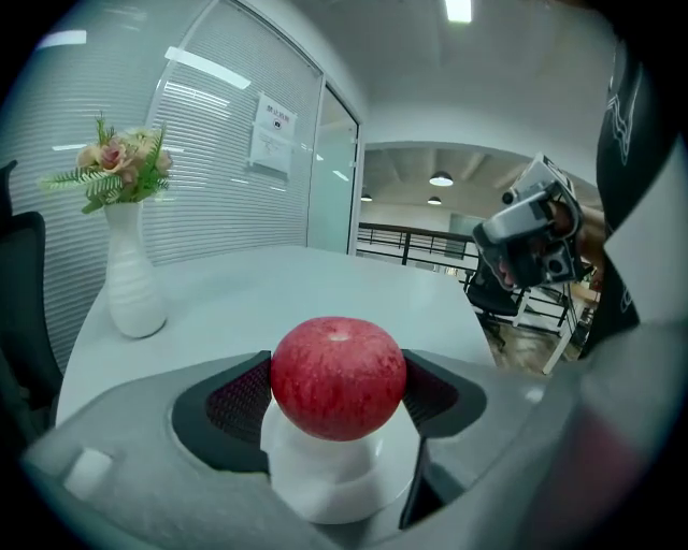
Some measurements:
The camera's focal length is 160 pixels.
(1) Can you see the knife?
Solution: no
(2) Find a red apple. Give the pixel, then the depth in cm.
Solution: <339, 375>, 6 cm
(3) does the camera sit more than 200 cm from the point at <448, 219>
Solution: yes
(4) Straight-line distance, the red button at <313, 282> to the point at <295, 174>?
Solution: not visible
